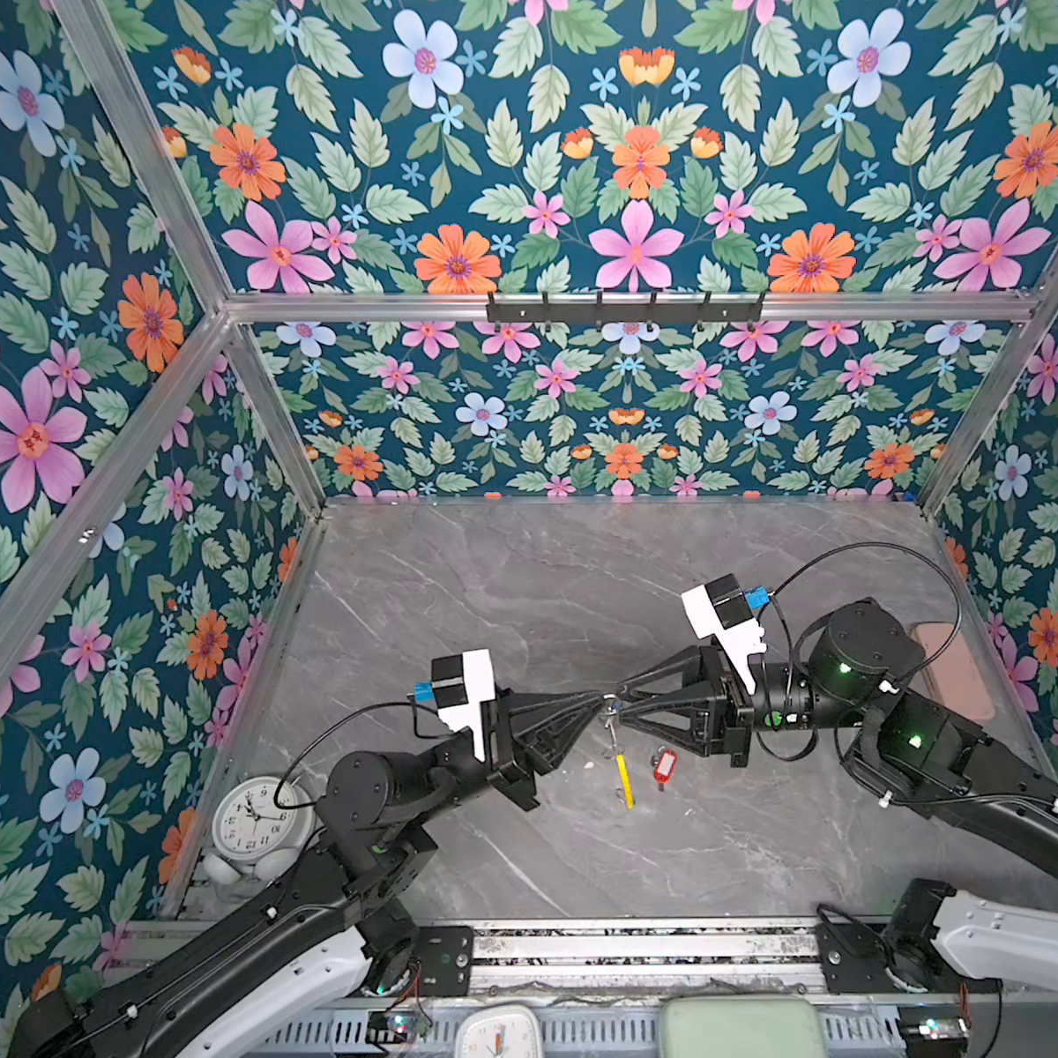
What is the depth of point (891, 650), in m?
0.469
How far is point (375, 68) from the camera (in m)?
0.734
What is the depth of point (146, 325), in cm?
82.0
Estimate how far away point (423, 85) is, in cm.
74.4
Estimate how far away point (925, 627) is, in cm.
104.2
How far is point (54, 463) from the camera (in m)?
0.689
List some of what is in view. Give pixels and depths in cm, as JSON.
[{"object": "aluminium front rail", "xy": [692, 957], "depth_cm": 76.8}, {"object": "black hook rail", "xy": [599, 311], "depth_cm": 93.4}]
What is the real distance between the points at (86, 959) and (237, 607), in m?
0.484
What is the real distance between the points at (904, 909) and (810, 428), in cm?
76.2
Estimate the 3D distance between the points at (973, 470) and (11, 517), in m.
1.357
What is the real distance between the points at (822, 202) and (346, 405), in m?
0.791
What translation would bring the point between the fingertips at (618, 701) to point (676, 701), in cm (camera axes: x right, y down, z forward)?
4.5, -0.7, -3.1
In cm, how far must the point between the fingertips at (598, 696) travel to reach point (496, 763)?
10.1
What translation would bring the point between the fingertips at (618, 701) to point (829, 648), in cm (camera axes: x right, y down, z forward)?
15.3, -5.4, -6.7
